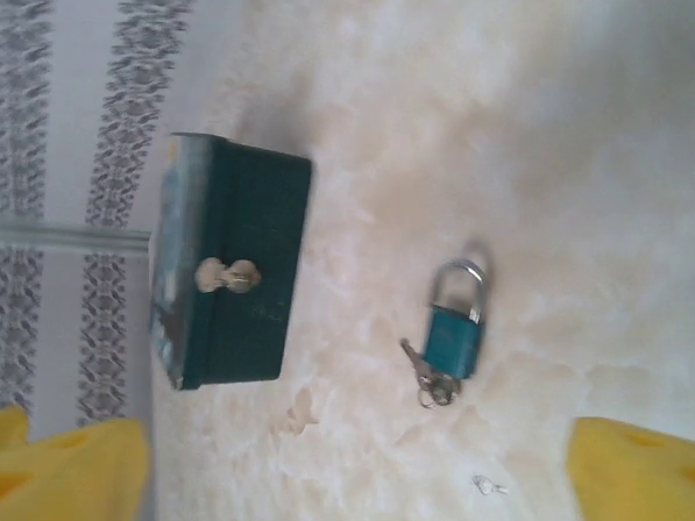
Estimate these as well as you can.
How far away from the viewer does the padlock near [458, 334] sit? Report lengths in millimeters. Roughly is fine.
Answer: 188
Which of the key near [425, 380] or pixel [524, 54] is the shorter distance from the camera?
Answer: pixel [524, 54]
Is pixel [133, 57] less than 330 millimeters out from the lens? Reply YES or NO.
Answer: NO
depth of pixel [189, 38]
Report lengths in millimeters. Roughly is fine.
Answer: 561
